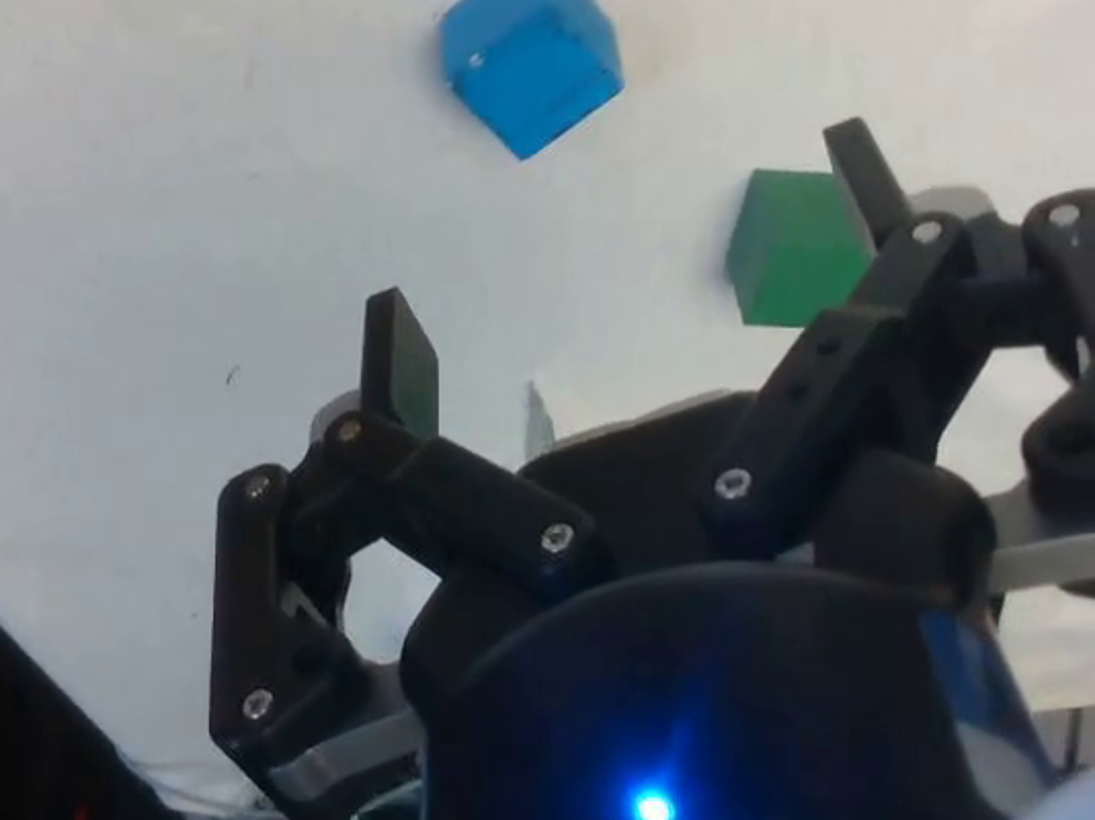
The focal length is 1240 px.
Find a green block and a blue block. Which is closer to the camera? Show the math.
Green block: at (800, 251), depth ≈ 51.7 cm
Blue block: at (532, 60), depth ≈ 45.7 cm
Compare the depths: 45.7 < 51.7
Answer: blue block
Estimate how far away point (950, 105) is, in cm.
53.2
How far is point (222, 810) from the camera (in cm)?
97.0
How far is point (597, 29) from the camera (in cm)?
47.2
